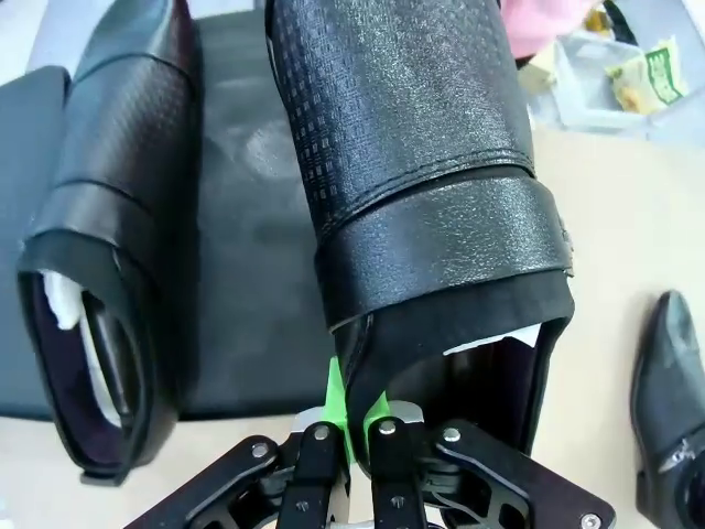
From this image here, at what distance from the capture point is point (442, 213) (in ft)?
0.299

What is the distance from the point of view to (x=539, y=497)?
0.072 m

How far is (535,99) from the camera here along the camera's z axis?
1.373m

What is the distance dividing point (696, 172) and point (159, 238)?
22.37 inches

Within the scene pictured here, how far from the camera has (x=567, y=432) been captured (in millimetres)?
327

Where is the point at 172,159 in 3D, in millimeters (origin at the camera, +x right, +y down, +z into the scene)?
(-87, -53, 170)

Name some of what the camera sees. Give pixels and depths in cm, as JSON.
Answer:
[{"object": "stand", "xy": [237, 243], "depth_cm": 22.6}, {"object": "black shoe", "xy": [408, 165], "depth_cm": 9.4}]

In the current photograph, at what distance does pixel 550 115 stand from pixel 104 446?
1.639m

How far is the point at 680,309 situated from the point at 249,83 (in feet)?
1.409

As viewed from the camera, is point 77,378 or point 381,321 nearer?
point 381,321

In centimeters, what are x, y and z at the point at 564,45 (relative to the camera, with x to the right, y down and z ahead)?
(81.3, -88.2, 123.9)

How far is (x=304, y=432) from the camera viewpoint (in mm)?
103

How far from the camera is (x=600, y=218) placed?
1.126 ft

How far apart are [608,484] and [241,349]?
39.9cm

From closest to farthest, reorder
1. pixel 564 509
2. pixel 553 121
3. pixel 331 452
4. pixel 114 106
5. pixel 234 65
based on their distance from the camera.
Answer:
pixel 564 509
pixel 331 452
pixel 114 106
pixel 234 65
pixel 553 121

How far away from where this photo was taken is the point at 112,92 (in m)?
0.153

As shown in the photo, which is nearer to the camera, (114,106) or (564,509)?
(564,509)

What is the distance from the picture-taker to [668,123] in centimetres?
124.4
